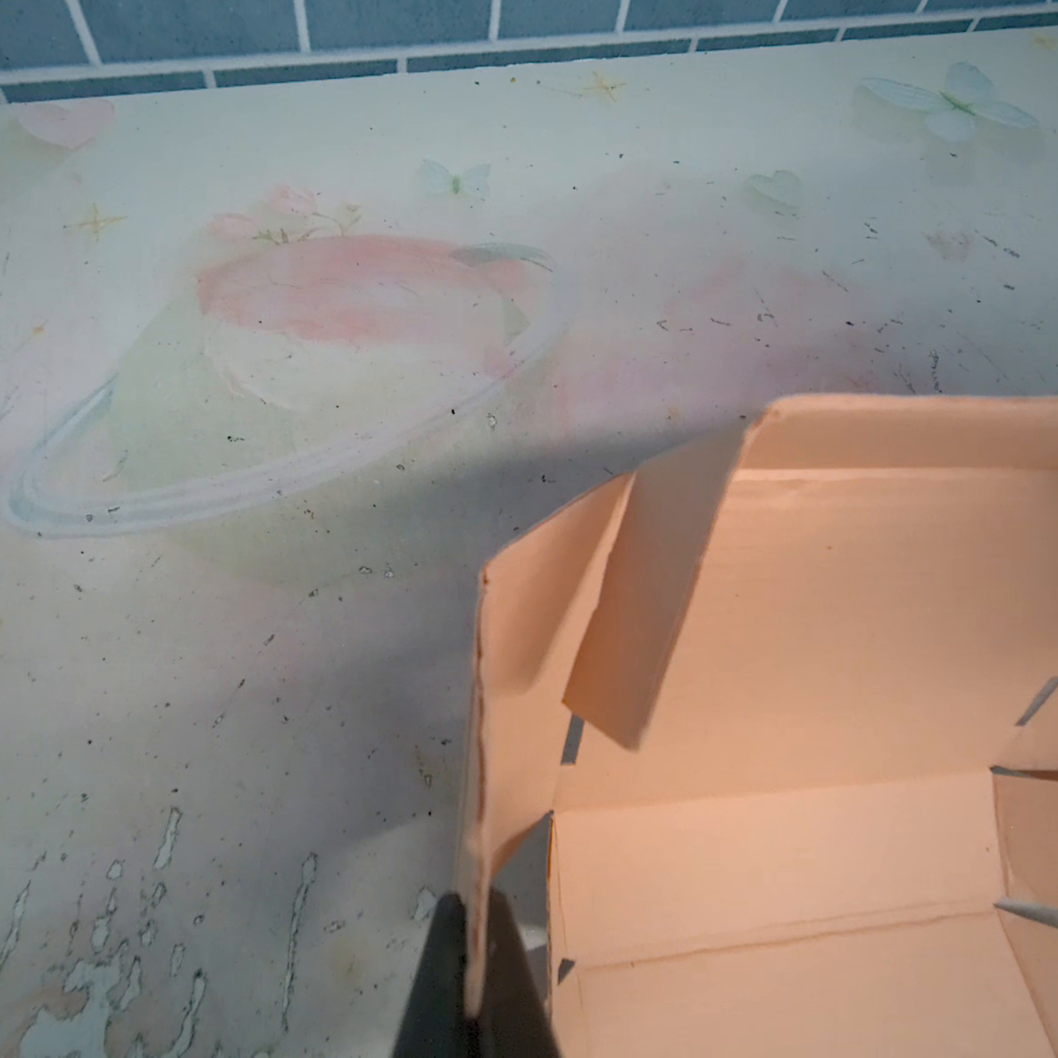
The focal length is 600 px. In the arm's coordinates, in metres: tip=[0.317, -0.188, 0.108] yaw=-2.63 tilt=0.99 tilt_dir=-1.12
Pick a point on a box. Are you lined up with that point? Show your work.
Box: at (880, 602)
Spot straight below the gripper: (472, 900)
Error right in the picture ≈ 0.092 m
Error up in the picture ≈ 0.055 m
Picture right, in the arm's axes = (cos(yaw), sin(yaw)) = (cos(-2.63), sin(-2.63)) = (-0.872, -0.490)
Picture up, in the arm's axes = (-sin(yaw), cos(yaw)) = (0.490, -0.872)
Move = error right · picture right + error up · picture up = 0.092 · (-0.872, -0.490) + 0.055 · (0.490, -0.872) = (-0.053, -0.093) m
Target = tip + move = (0.317, -0.188) + (-0.053, -0.093) = (0.264, -0.281) m
Length of the move = √((-0.053)² + (-0.093)²) = 0.107 m
Lined up (within 0.02 m)? 0.107 ≥ 0.02, so no
